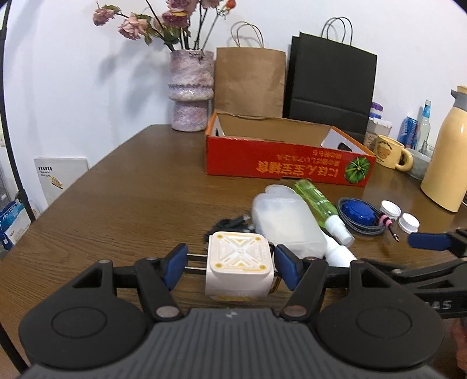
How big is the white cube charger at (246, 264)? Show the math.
True span: about 4.0 cm
Edges: (206, 263), (273, 266)
Span in the image = sqrt((273 - 206)^2 + (266 - 263)^2) = 67 px
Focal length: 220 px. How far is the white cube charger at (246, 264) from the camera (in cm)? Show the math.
Depth = focal length * true span / span in the image = 220 * 4.0 / 67 = 13.1 cm
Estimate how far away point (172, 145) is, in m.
0.51
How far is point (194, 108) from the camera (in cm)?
57.4
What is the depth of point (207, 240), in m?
0.22
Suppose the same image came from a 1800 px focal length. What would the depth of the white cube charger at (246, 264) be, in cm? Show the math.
Depth = focal length * true span / span in the image = 1800 * 4.0 / 67 = 107.5 cm
